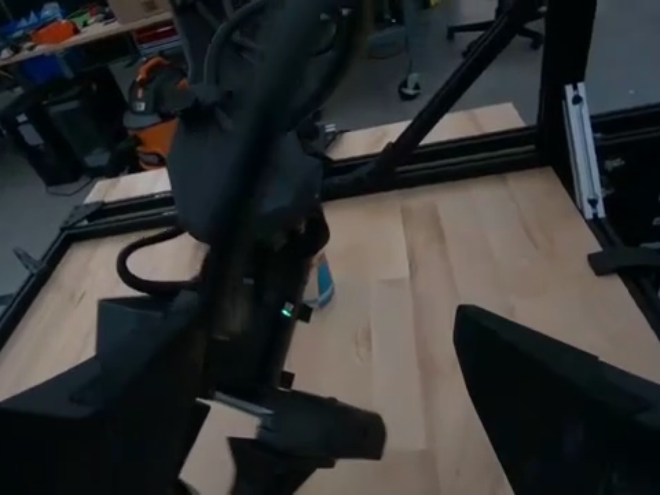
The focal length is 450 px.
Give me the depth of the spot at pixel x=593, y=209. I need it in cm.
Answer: 52.2 cm
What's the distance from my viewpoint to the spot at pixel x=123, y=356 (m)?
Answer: 0.071 m
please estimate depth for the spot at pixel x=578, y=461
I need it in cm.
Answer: 7.1 cm
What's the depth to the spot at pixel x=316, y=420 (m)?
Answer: 0.197 m
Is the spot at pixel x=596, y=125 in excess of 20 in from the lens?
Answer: Yep
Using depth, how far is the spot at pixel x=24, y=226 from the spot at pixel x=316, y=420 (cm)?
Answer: 307.1 cm
